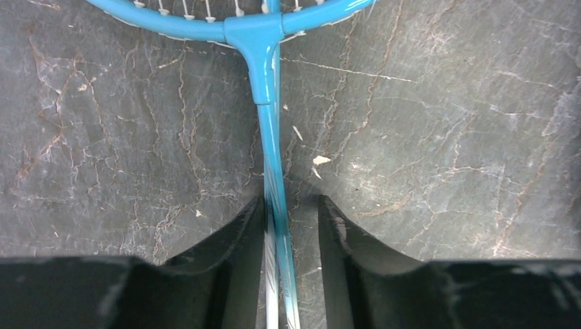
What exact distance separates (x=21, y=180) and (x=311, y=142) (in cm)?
14.9

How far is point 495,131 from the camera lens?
137mm

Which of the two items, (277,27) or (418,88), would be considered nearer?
(277,27)

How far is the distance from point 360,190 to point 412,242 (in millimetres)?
44

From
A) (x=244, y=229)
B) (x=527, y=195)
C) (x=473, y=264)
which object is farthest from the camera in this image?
(x=527, y=195)

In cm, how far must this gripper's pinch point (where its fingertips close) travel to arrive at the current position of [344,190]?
2.7

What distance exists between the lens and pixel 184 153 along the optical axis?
14.3cm

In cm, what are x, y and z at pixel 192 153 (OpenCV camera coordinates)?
(-5.0, -0.6, 14.3)

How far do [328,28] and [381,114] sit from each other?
4.4 centimetres

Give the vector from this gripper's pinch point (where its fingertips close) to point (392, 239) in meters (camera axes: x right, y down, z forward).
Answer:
(0.055, 0.021, 0.011)

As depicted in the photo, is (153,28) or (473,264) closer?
(473,264)

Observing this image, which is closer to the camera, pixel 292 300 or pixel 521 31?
pixel 521 31

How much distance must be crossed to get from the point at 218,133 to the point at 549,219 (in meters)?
0.18

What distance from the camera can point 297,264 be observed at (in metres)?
0.17

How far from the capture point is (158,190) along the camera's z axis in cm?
15.1

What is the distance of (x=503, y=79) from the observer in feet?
0.42

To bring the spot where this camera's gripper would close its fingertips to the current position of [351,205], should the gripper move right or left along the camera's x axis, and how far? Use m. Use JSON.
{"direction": "right", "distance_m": 0.031}

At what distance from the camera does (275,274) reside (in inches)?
6.11

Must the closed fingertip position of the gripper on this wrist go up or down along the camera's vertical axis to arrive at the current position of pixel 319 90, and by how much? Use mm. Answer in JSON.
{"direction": "up", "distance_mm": 52}

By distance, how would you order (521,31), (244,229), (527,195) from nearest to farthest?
(244,229) → (521,31) → (527,195)

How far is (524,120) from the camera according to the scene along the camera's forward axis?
13.5 cm

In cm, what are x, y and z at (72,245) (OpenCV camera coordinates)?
(-12.5, 4.5, 16.5)

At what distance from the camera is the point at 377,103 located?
13.3 cm

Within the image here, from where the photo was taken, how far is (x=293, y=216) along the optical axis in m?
0.16

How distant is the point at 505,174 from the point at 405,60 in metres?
0.08

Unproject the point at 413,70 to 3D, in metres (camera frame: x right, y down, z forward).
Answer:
(0.051, -0.041, 0.127)

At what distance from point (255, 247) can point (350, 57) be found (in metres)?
0.09
